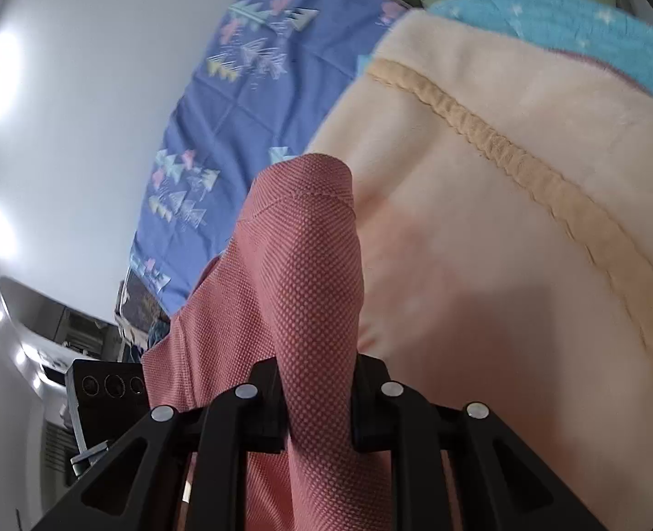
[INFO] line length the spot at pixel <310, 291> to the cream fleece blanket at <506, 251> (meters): 0.13
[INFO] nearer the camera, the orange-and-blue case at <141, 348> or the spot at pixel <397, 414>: not found
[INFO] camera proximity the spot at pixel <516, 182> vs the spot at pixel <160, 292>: spot at pixel <516, 182>
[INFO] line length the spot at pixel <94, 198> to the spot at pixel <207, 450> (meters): 1.55
